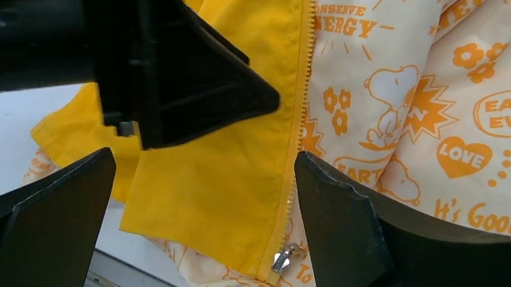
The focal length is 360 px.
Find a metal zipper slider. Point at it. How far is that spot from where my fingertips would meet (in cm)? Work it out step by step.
Where the fingertips would meet: pixel (204, 160), depth ≈ 14.9 cm
Metal zipper slider: pixel (283, 257), depth ≈ 24.9 cm
Ahead = object depth - fingertip depth = 24.9 - 14.9 = 10.0 cm
Right of the fingertips ≈ 5.1 cm
Down from the fingertips ≈ 7.9 cm
Distance = √(ahead² + right² + down²) = √(10.0² + 5.1² + 7.9²) = 13.7 cm
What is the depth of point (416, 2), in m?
0.19
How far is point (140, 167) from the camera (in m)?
0.32
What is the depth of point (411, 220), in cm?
7.9
